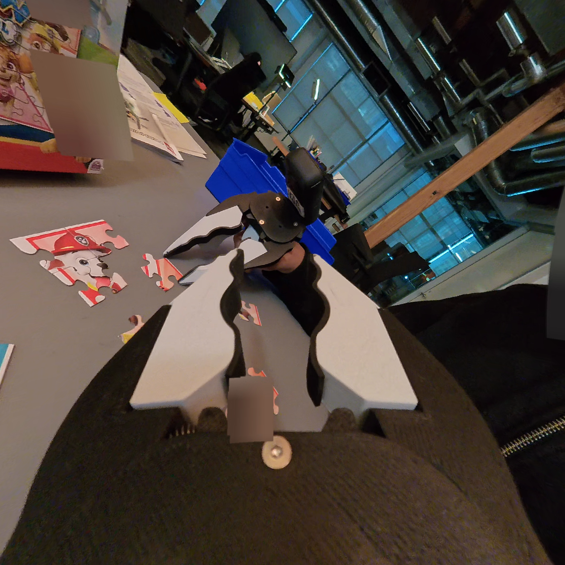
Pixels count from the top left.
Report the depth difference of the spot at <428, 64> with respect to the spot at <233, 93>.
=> 1.36 metres
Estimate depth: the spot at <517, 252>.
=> 3.07 metres
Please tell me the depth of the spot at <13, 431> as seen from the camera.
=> 0.12 metres
